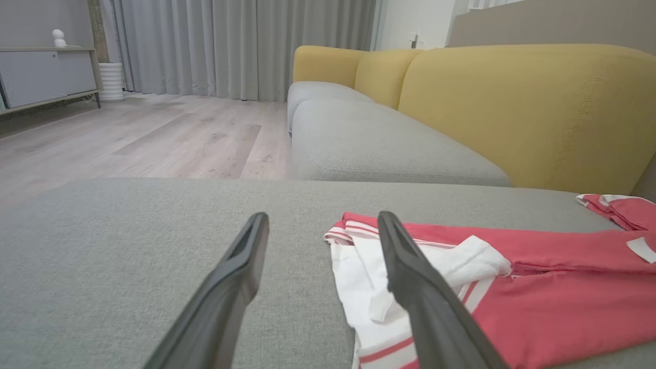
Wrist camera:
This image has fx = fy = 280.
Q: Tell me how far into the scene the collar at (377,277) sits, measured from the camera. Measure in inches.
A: Roughly 9.2 in
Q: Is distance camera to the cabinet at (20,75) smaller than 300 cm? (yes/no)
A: Yes
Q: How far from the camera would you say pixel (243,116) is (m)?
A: Roughly 2.580 m
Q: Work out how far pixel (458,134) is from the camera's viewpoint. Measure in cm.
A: Roughly 106.0 cm
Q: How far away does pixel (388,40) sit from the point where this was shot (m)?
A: Roughly 2.752 m
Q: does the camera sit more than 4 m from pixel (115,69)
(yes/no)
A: No
